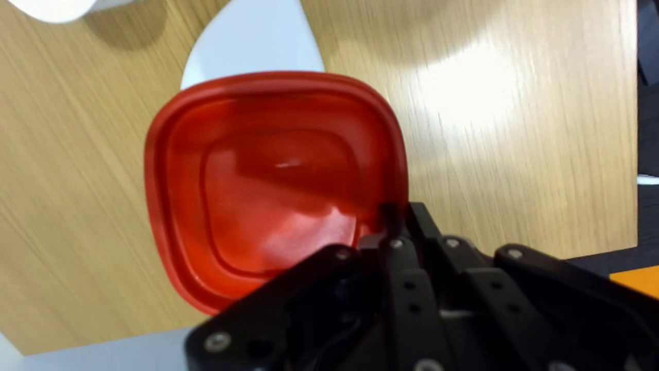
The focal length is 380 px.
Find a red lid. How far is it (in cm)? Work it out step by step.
Position in the image: (275, 166)
Endpoints: (151, 225), (391, 109)
Apparent size = √((391 − 151)² + (225 − 109)²) = 267 px
Real size ≈ 12.5 cm
Depth = focal length × real size / apparent size = 380 × 12.5 / 267 = 17.8 cm
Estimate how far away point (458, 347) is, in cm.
8.5
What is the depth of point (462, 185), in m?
0.415
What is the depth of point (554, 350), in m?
0.074
